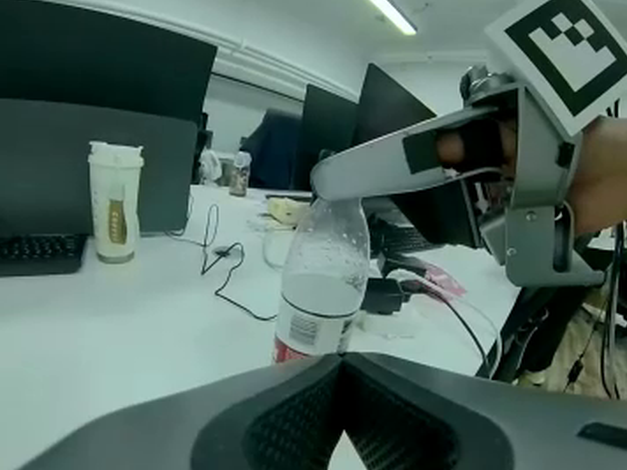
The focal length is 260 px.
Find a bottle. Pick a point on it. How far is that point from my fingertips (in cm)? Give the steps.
Where the fingertips would meet: pixel (354, 351), depth ≈ 11.0 cm
Bottle: pixel (326, 282), depth ≈ 17.9 cm
Forward = object depth − fingertip depth = 17.9 − 11.0 = 6.9 cm
Right of the fingertips ≈ -1.4 cm
Down from the fingertips ≈ -1.7 cm
Straight-line distance = √(forward² + right² + down²) = √(6.9² + (-1.4)² + (-1.7)²) = 7.2 cm
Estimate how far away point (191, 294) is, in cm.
36.6
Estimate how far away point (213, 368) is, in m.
0.25
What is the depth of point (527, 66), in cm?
9.1
